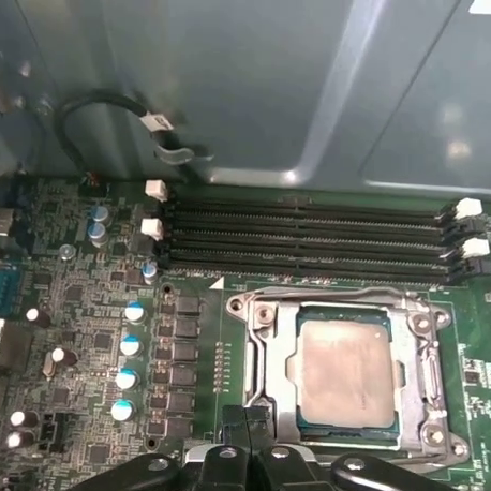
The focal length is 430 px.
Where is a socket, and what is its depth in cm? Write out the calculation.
Position in the image: (344, 375)
Opposite edges: (244, 379), (441, 379)
Apparent size = 441 - 244 = 197 px
Physical size ≈ 8.3 cm
Depth = focal length × physical size / apparent size = 430 × 8.3 / 197 = 18.1 cm
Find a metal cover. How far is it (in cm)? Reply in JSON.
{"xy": [434, 371], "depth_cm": 18.0}
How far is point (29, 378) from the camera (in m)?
0.182
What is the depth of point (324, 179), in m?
0.210
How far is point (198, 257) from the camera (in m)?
0.201
